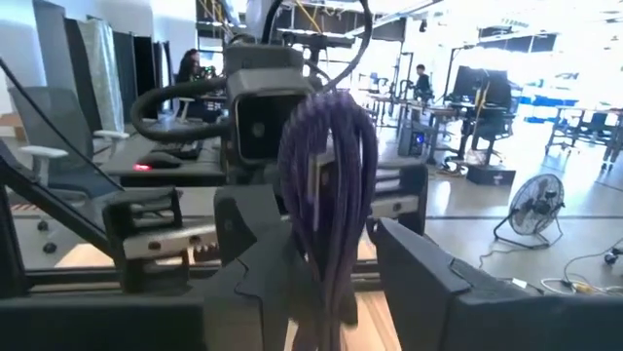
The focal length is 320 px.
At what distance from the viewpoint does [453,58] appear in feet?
16.209

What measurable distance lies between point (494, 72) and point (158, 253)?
15.907 ft

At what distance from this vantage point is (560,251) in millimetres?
2569

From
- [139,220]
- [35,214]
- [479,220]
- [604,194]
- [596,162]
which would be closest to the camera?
[139,220]

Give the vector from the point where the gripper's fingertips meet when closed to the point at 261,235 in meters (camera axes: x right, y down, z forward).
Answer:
(-0.033, 0.008, 0.038)

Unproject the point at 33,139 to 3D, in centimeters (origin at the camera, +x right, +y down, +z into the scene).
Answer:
(-177.2, -24.2, 200.9)

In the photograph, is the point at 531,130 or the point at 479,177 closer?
the point at 479,177

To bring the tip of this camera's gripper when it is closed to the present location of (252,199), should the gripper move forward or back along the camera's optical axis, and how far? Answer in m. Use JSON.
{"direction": "forward", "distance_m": 0.048}

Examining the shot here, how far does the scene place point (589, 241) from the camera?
9.046 feet

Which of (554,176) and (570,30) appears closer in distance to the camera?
(554,176)

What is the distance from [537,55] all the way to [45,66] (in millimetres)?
7285

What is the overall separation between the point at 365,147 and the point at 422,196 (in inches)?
5.08

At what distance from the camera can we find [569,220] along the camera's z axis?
10.425 feet

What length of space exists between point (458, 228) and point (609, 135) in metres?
3.539

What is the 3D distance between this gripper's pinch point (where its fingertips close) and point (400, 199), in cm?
9.9

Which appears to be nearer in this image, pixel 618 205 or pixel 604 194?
pixel 618 205

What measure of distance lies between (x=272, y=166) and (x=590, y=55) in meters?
6.321

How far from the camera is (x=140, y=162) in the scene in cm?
94.4

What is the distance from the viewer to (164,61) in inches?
200.53

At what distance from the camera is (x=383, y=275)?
9.9 cm

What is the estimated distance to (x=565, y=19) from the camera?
186.36 inches

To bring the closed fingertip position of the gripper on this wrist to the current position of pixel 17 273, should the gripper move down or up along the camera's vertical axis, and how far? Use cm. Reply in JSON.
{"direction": "down", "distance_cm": 12.2}

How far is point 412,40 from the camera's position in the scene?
5304 mm

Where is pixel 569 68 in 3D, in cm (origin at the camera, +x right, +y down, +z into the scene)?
(398.1, -165.7, 476.3)

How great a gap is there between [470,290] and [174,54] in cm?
591.6

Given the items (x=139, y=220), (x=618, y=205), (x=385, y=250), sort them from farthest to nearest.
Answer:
(x=618, y=205), (x=139, y=220), (x=385, y=250)

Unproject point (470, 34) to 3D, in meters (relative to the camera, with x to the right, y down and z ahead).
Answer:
(2.666, -2.354, 5.162)
